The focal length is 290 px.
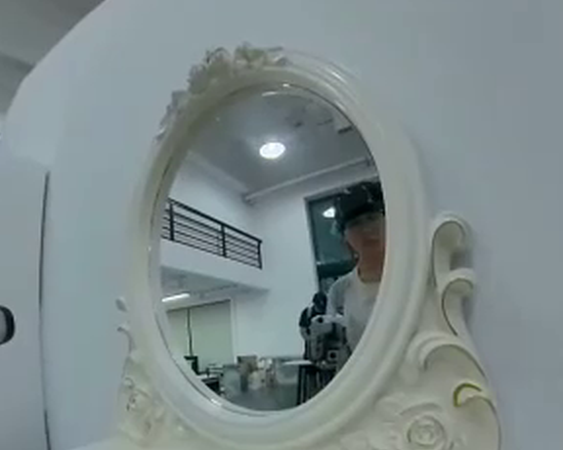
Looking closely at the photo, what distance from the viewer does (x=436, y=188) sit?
14.20 inches

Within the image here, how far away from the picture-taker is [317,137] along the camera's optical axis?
48.2 cm

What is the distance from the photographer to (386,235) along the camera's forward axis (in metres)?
0.374

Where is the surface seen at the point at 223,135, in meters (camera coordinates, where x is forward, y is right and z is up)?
(0.583, -0.106, 0.175)

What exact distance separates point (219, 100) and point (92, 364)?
70.7 centimetres

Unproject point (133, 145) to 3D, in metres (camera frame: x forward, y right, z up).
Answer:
(0.720, -0.364, 0.220)

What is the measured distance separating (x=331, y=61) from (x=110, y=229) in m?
0.613

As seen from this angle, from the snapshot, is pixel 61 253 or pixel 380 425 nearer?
pixel 380 425

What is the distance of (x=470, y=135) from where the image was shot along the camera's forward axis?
0.366 metres

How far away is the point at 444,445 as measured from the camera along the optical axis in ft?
0.795

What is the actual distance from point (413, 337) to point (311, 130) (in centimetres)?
33.8

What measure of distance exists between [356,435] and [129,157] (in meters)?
0.767

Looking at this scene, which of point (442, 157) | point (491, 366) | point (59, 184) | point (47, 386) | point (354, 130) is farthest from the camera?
point (59, 184)

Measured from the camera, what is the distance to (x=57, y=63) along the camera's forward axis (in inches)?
58.34

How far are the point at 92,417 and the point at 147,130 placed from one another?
778 mm

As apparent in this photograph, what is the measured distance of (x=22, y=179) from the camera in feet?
3.182

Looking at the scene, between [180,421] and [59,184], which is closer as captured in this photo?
[180,421]

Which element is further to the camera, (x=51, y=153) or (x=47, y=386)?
(x=51, y=153)

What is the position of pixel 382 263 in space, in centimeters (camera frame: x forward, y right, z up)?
(36.7, 12.4, -4.3)

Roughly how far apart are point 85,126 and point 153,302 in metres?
0.799

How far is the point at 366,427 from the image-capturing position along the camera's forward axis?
29.7 centimetres

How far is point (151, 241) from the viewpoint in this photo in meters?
0.584

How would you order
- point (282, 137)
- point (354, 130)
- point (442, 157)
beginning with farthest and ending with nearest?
point (282, 137) > point (354, 130) > point (442, 157)
